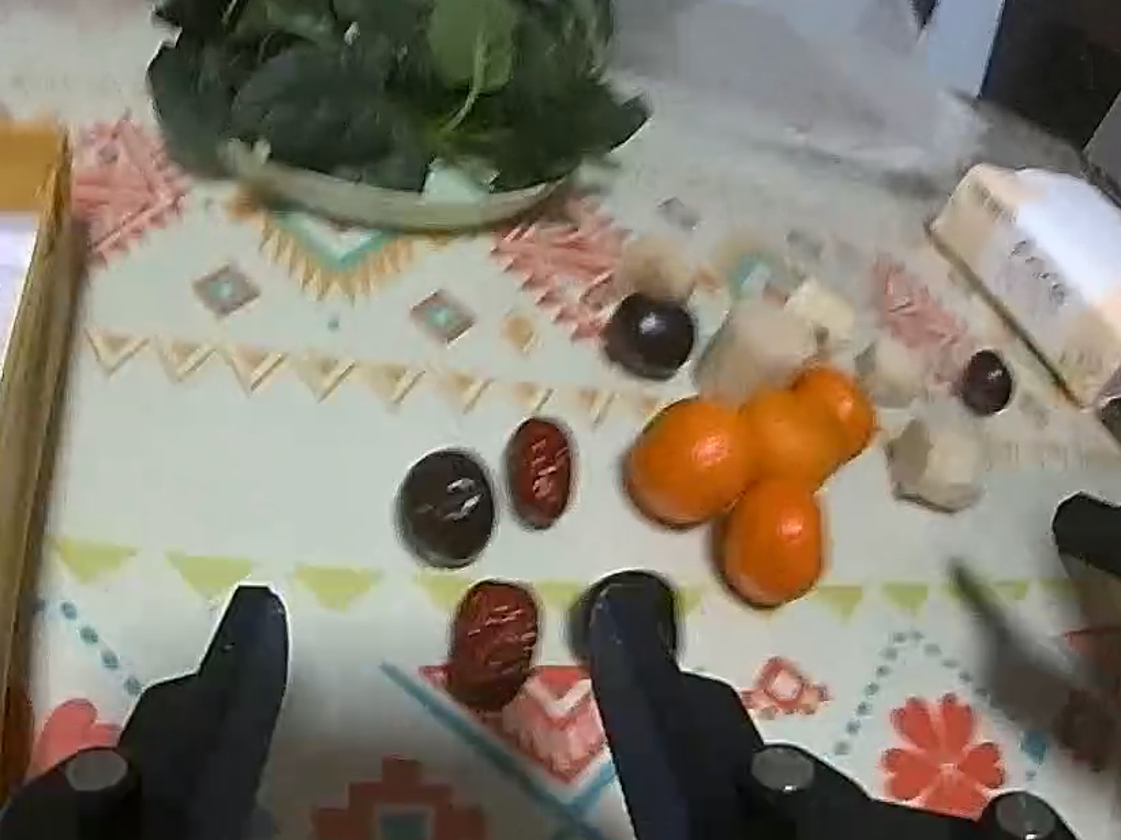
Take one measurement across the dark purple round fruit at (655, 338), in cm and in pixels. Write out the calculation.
Actual size ≈ 3.0 cm
Opposite edges: (609, 323), (692, 351)
Apparent size = √((692 − 609)² + (351 − 323)²) = 88 px
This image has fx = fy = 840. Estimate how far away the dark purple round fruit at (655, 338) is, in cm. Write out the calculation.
Depth = focal length × actual size ÷ apparent size = 840 × 3.0 ÷ 88 = 28.6 cm
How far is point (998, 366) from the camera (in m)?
0.308
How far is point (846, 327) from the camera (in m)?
0.284
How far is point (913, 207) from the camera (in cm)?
44.7
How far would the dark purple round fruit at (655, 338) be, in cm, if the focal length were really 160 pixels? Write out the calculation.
Depth = focal length × actual size ÷ apparent size = 160 × 3.0 ÷ 88 = 5.5 cm
